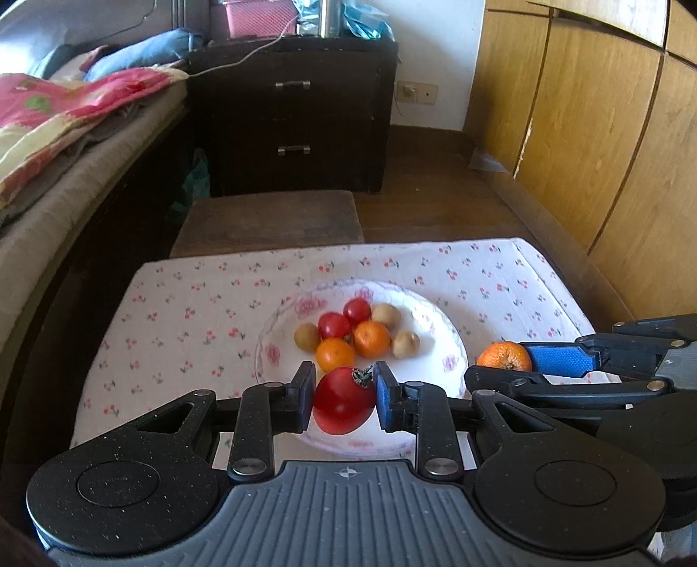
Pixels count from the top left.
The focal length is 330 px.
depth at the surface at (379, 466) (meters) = 0.062
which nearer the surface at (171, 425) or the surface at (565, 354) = surface at (171, 425)
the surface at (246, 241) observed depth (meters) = 0.436
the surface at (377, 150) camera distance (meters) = 0.923
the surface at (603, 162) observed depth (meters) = 0.583
